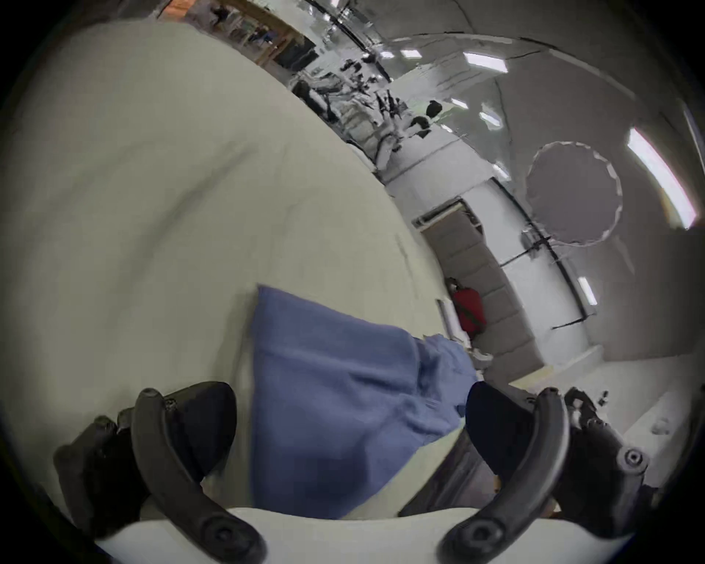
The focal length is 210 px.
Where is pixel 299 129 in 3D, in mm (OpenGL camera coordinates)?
(-115, 333, -366)

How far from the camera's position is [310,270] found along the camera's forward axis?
177mm

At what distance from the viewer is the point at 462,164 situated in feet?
8.334

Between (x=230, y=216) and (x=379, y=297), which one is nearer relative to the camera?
(x=230, y=216)

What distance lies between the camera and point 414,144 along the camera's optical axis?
3.219 meters

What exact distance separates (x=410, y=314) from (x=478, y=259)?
3.165 feet

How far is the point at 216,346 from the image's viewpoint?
0.273 ft

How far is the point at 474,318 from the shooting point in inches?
34.21

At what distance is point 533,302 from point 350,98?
23.904 feet

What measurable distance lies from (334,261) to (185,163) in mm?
168

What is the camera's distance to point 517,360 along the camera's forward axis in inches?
29.63

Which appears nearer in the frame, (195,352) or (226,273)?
(195,352)

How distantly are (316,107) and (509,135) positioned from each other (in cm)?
711.0

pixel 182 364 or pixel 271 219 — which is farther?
pixel 271 219

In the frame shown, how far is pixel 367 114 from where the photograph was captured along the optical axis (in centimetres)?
297.0

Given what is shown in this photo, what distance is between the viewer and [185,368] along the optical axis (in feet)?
0.216

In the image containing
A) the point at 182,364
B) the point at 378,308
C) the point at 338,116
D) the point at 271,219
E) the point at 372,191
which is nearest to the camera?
the point at 182,364

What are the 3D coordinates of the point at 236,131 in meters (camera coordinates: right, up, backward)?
(-0.133, 0.173, -0.173)

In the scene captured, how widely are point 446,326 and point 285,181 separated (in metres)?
0.635

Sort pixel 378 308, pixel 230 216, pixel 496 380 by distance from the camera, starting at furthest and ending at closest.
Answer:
pixel 496 380 > pixel 378 308 > pixel 230 216

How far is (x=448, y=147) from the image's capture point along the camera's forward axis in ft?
8.969

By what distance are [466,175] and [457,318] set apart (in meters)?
2.599

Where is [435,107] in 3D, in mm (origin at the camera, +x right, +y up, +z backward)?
(999, 2124, -1805)
